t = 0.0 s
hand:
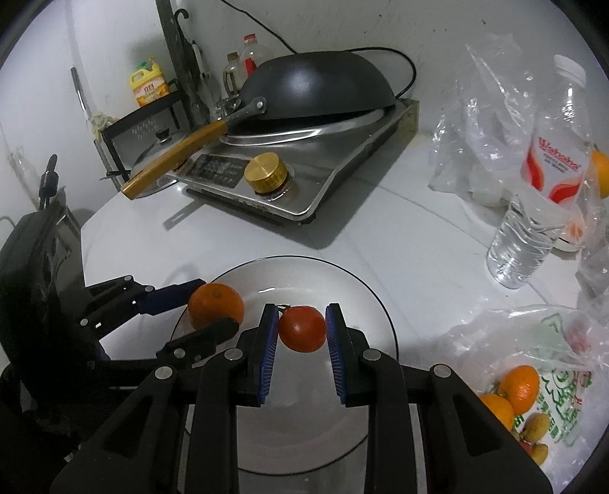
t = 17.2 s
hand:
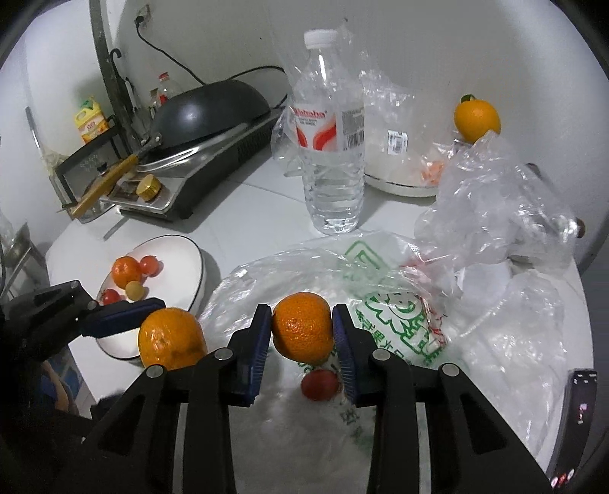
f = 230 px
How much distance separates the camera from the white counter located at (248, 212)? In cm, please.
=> 34.6 cm
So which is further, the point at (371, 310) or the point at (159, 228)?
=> the point at (159, 228)
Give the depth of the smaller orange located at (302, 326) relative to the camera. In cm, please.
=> 11.5 cm
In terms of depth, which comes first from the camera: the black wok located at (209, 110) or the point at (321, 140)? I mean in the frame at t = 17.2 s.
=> the point at (321, 140)
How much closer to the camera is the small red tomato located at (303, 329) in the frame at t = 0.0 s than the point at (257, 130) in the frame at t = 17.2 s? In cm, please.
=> 30.7 cm
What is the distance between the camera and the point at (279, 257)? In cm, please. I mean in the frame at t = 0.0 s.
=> 21.2 cm
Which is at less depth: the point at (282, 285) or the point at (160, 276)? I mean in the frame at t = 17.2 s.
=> the point at (282, 285)
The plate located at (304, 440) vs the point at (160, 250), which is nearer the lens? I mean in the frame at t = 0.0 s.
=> the plate located at (304, 440)
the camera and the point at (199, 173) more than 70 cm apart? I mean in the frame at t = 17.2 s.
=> no
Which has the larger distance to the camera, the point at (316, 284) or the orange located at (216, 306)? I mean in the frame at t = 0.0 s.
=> the point at (316, 284)
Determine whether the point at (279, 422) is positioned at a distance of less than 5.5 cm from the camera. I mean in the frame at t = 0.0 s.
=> no
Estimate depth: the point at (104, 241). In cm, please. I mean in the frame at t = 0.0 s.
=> 37.3 cm
